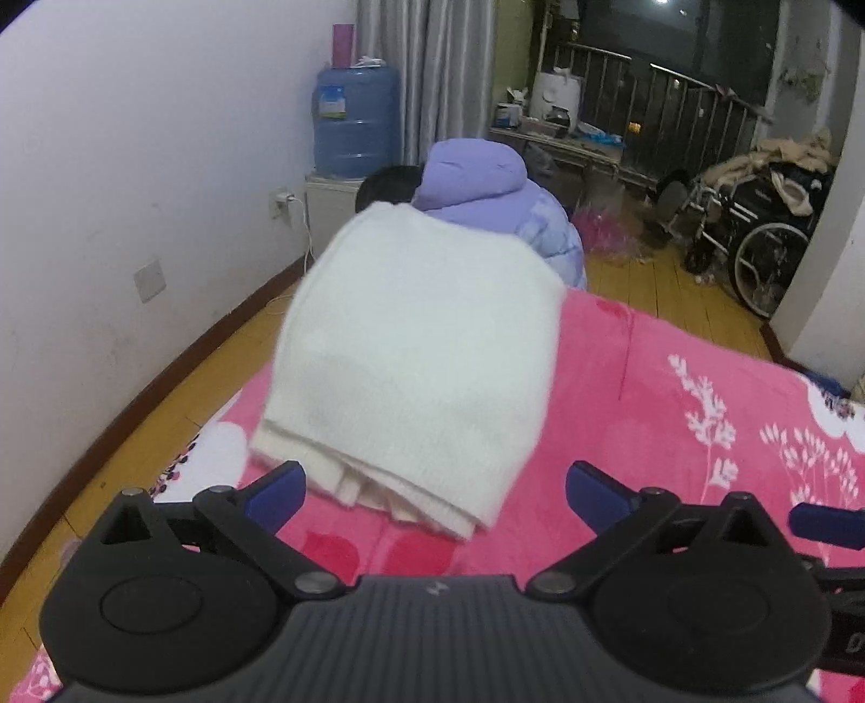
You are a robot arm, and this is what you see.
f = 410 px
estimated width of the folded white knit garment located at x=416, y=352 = 230 millimeters.
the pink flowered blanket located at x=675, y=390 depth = 418 millimeters.
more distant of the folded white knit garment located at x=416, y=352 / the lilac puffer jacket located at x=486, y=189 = The lilac puffer jacket.
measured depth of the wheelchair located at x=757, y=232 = 1350 millimeters.
